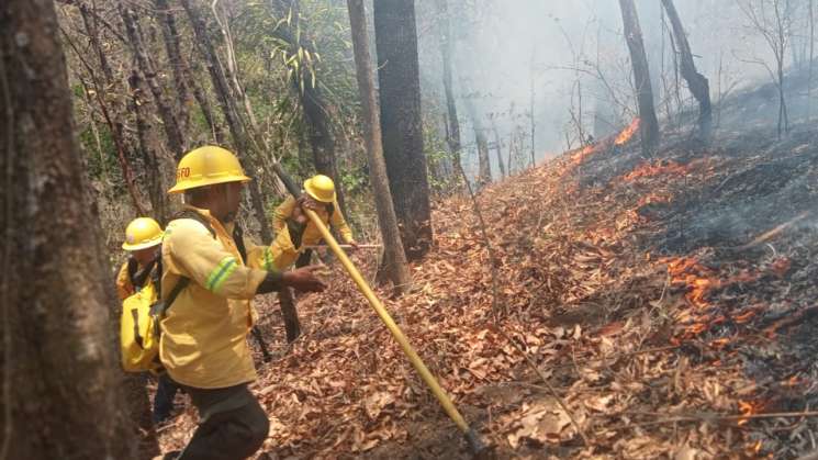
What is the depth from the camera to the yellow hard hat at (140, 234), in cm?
464.8
